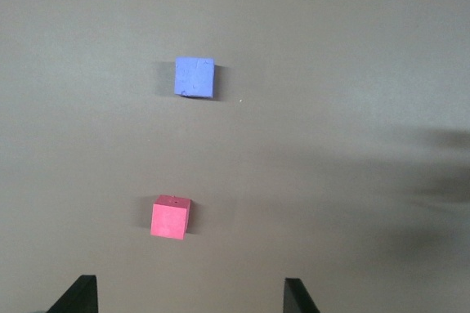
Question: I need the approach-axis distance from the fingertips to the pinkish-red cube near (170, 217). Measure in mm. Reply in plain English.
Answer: In the pointing direction, the distance still to close between the jaws and the pinkish-red cube near (170, 217) is 391 millimeters.

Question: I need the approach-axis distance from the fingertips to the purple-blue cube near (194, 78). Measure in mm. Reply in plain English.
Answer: In the pointing direction, the distance still to close between the jaws and the purple-blue cube near (194, 78) is 362 millimeters.

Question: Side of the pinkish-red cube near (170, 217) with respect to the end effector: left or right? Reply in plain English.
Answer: Compared with the jaws, the pinkish-red cube near (170, 217) is off to the left.

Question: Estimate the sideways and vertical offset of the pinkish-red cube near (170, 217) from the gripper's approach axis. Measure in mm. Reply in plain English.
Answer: To line the gripper up with the pinkish-red cube near (170, 217) in its own frame, it should move 62 millimeters to the left and 46 millimeters down.

